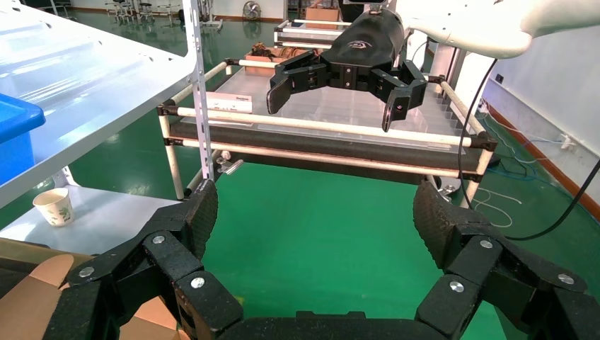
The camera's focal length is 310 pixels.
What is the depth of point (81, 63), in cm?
55.5
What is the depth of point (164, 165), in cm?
222.1
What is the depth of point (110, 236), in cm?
77.1
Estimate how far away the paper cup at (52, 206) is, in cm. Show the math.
True size ≈ 9.4 cm
Opposite edges: (49, 190), (57, 226)
Size in the image = √((57 − 49)² + (226 − 190)²) = 37 px
Distance = focal length × true size / size in the image = 310 × 9.4 / 37 = 78.8 cm
